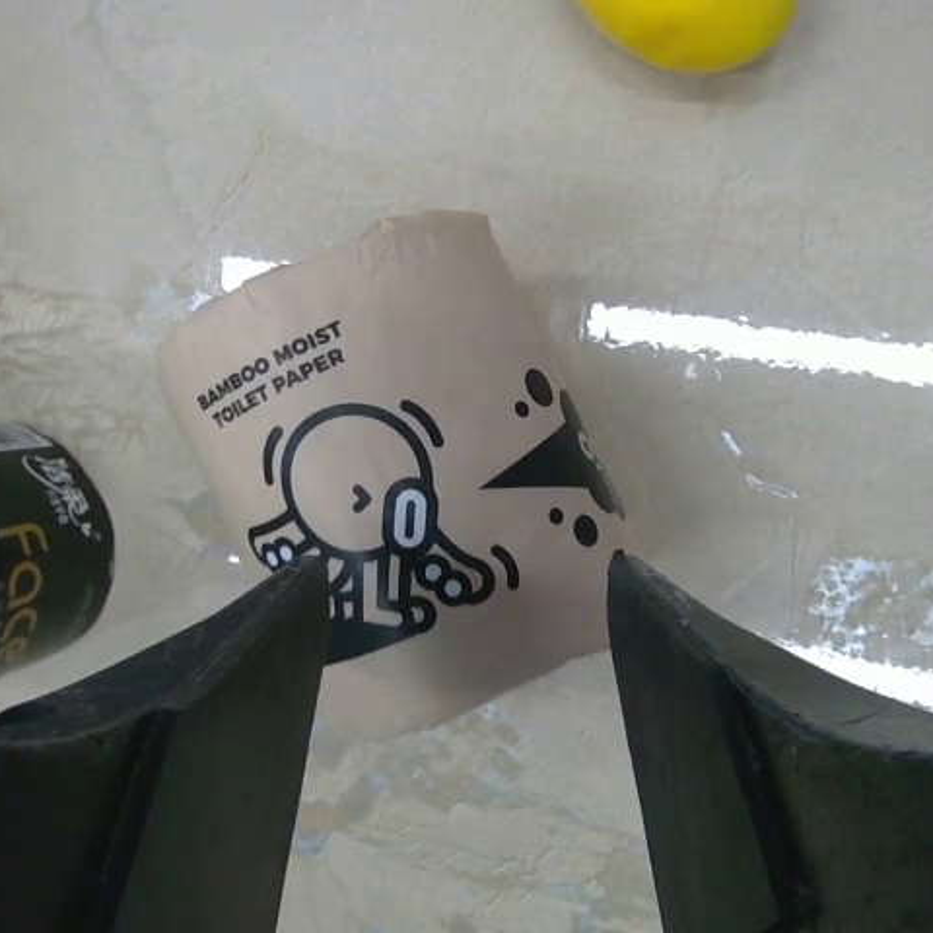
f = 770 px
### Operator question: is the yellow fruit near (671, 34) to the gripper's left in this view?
No

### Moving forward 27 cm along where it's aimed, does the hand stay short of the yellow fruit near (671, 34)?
No

